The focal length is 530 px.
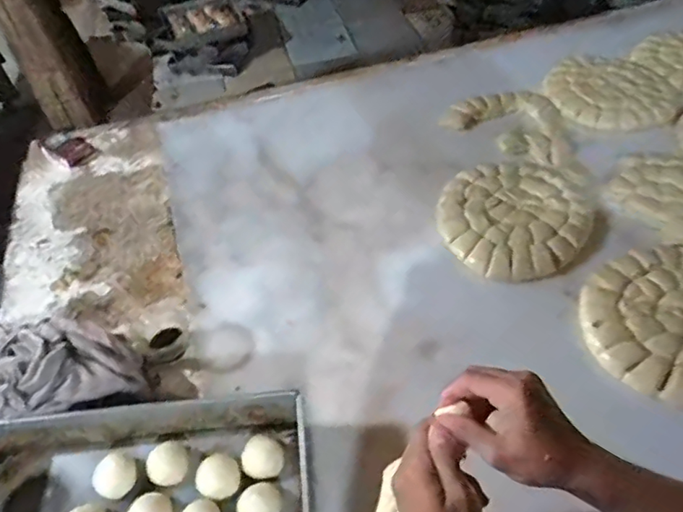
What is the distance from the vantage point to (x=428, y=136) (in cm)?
114.3

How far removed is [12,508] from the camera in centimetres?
63.8

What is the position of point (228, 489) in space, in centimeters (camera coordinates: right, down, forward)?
(-13.2, 27.2, 61.4)

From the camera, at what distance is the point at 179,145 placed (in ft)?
3.703

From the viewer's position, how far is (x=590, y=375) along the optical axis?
0.740 metres

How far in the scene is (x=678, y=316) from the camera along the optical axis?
740 millimetres

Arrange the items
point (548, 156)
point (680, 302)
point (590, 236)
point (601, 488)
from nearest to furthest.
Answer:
1. point (601, 488)
2. point (680, 302)
3. point (590, 236)
4. point (548, 156)

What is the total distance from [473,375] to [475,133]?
0.733 metres

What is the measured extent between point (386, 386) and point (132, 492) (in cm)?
34.2

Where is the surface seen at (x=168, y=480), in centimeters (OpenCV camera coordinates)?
(-20.6, 26.7, 62.7)

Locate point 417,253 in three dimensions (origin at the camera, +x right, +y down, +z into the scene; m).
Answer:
(0.122, -0.004, 0.846)

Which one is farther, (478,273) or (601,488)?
(478,273)

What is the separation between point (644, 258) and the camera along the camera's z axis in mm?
812

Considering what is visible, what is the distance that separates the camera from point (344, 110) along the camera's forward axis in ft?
3.925

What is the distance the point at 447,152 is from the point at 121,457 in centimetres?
84.7

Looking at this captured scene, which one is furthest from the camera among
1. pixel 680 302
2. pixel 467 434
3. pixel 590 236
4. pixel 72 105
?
pixel 72 105

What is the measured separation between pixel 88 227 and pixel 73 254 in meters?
0.066

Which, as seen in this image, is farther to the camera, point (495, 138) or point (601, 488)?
point (495, 138)

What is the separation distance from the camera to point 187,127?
1124 millimetres

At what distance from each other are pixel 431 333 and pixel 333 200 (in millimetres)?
327

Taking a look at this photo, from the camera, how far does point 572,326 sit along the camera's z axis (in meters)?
0.779

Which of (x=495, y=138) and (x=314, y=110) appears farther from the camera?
(x=314, y=110)

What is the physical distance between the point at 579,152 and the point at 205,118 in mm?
779
